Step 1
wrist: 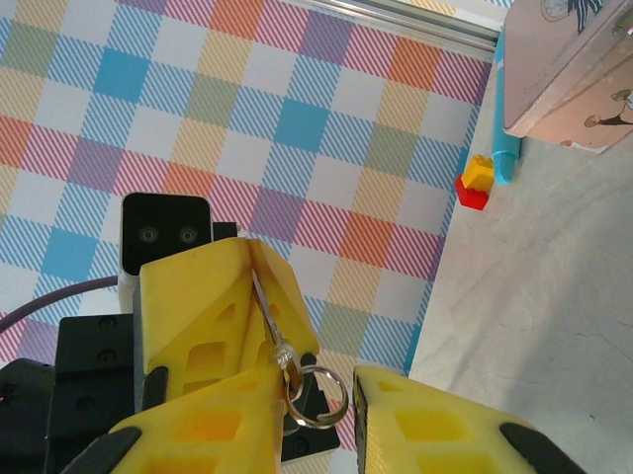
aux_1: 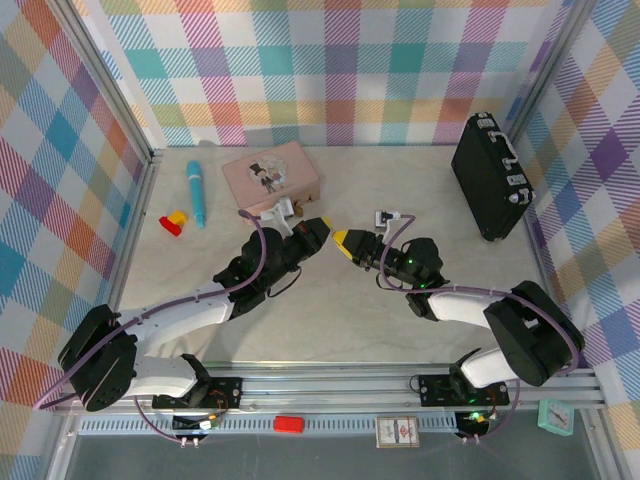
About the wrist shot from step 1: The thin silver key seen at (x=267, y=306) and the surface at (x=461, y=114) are 75.0 centimetres apart.
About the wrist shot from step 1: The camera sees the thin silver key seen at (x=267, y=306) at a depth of 10.2 centimetres.
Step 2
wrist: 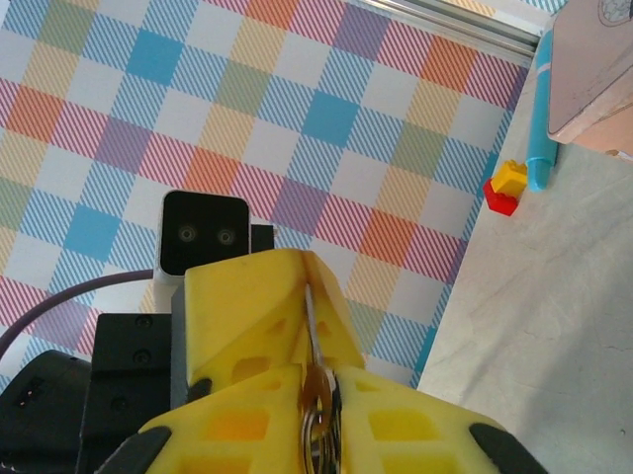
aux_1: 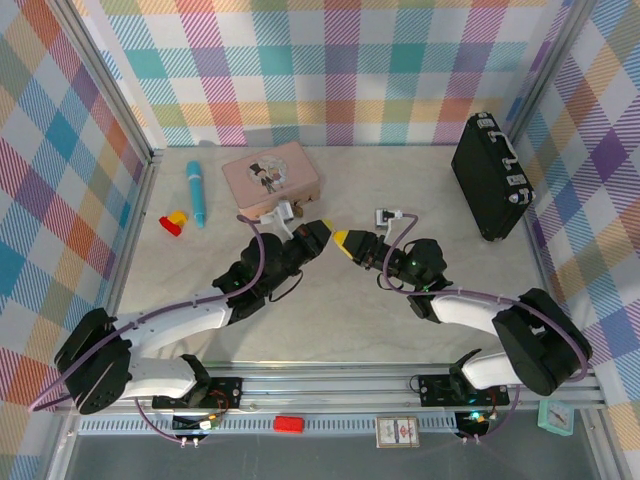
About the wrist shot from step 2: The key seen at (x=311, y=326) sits 9.6 centimetres from the camera.
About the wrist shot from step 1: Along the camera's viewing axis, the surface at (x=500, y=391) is 39.3 centimetres out.
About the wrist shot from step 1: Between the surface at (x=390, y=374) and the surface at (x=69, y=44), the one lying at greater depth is the surface at (x=69, y=44).
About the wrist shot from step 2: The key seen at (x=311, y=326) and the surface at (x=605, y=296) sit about 34.5 centimetres from each other.
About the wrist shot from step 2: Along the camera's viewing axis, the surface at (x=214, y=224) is 18.5 centimetres out.
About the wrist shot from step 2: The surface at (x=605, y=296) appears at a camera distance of 33.0 centimetres.
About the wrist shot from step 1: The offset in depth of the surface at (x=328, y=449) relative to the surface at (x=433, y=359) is -42.4 centimetres.
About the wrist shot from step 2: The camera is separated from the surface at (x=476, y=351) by 50.8 centimetres.
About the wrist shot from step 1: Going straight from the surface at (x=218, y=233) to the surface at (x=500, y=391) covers 34.7 centimetres.
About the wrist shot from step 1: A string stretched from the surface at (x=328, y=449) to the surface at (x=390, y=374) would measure 8.5 centimetres.
